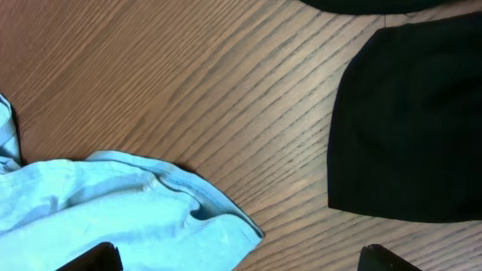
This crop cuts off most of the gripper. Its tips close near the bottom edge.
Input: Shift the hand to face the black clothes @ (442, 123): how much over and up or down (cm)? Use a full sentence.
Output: To point right at the black clothes @ (442, 123), I need to shift 11.2 centimeters to the right and 0.7 centimeters up.
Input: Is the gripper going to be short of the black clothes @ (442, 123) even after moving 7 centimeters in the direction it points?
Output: yes
